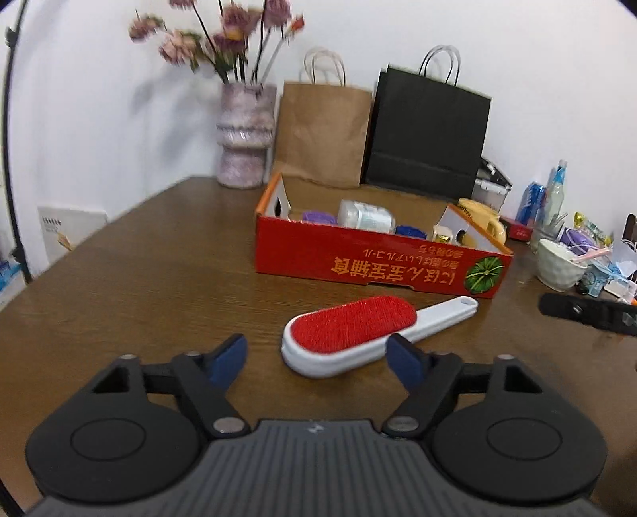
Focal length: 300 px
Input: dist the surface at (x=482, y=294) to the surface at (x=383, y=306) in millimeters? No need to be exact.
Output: I get 190 mm.
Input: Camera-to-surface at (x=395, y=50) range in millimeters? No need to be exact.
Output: Close to 564 mm.
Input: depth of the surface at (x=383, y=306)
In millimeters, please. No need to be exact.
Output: It's about 262 mm away.
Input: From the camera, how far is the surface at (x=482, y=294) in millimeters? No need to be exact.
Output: Looks like 358 mm.
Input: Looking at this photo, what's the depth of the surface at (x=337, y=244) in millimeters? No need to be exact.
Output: I'd say 315 mm.
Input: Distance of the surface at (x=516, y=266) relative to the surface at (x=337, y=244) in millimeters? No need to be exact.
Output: Close to 418 mm.
